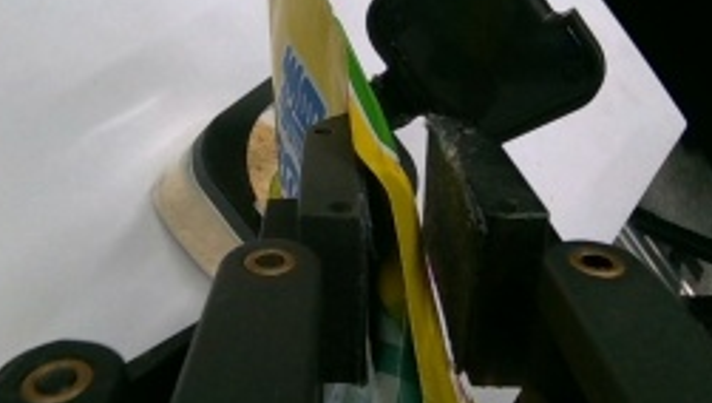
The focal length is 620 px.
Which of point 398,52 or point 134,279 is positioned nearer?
point 398,52

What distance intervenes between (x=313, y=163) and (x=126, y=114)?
0.209 metres

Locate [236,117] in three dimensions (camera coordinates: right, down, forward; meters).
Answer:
(-0.042, -0.030, 0.216)

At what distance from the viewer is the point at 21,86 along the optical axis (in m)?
0.256

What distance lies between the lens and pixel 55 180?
0.841 ft

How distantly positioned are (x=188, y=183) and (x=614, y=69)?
35.9cm

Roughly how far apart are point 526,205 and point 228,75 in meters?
0.249

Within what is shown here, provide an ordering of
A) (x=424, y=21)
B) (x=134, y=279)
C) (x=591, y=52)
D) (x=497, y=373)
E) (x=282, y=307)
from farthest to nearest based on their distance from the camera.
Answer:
(x=134, y=279), (x=424, y=21), (x=591, y=52), (x=497, y=373), (x=282, y=307)

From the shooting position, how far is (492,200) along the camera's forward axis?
0.084 meters

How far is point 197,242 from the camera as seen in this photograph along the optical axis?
0.263 meters

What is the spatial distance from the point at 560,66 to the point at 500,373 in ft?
0.468

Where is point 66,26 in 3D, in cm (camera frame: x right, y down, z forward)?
(-13.2, -7.9, 26.9)

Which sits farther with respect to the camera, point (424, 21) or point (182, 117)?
point (182, 117)

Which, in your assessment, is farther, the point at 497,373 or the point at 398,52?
the point at 398,52

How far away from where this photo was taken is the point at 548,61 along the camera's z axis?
207mm

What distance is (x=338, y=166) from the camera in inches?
3.71

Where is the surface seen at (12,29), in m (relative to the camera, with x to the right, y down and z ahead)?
(-0.150, -0.075, 0.258)

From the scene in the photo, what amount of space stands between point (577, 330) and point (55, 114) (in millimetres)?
253

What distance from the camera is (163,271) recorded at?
273 mm

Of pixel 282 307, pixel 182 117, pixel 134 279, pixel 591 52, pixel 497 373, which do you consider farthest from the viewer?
pixel 182 117

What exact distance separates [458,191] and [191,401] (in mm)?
50

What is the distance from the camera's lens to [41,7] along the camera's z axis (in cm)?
26.5

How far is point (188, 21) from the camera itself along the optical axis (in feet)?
0.985
